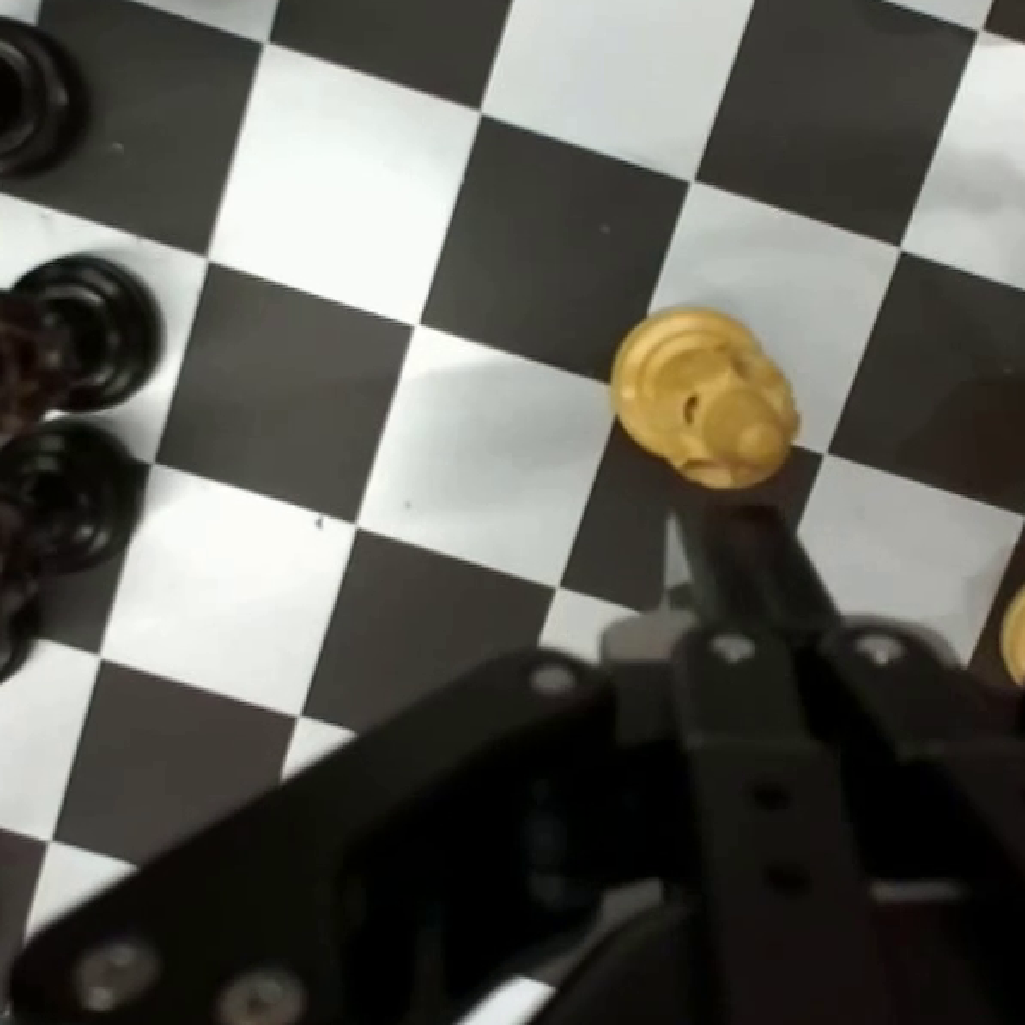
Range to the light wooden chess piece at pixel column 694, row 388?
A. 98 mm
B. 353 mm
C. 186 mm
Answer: C
